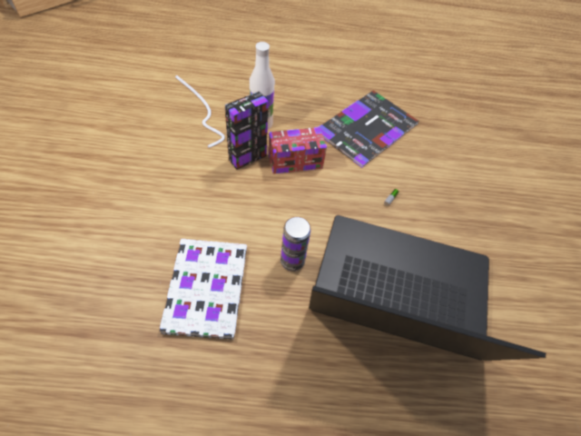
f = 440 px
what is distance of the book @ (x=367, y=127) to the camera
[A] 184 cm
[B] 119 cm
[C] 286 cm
B
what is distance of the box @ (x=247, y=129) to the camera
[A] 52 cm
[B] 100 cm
B
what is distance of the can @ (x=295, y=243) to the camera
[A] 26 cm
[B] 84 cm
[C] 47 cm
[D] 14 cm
B
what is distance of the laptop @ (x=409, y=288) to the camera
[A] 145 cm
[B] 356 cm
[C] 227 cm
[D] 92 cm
D
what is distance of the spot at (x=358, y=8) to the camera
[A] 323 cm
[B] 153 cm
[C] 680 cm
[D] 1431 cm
B
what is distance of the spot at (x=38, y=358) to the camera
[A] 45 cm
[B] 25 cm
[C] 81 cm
C
